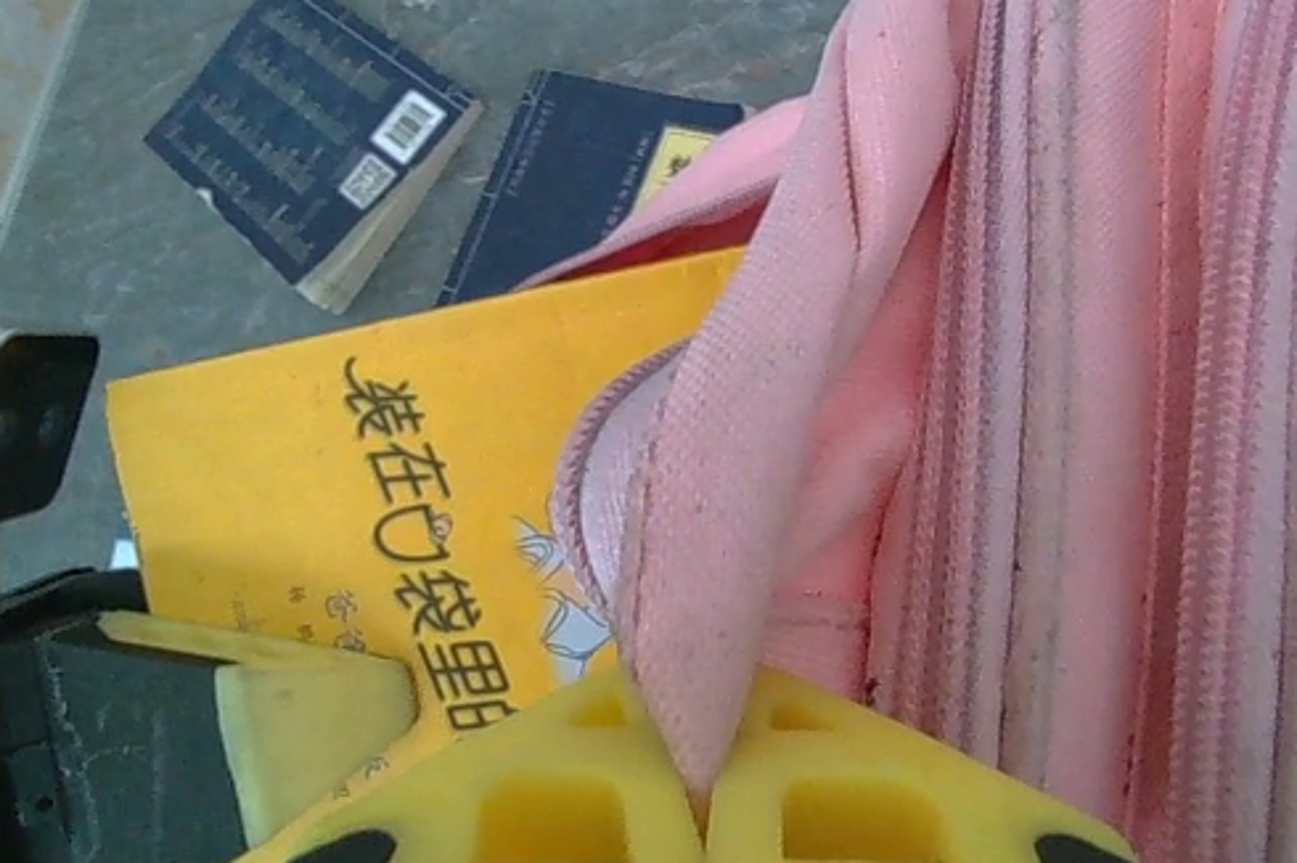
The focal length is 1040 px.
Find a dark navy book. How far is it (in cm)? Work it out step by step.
Pixel: (311, 131)
Edge pixels: (239, 231), (384, 32)
Size in the image = sqrt((384 - 239)^2 + (231 - 32)^2) = 246 px
Real size ≈ 13.0 cm
Depth = focal length * real size / size in the image = 1040 * 13.0 / 246 = 55.0 cm
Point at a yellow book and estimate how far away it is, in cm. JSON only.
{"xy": [340, 488], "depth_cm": 22.7}
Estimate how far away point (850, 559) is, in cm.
10.7
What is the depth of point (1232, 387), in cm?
10.5
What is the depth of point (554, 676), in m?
0.226
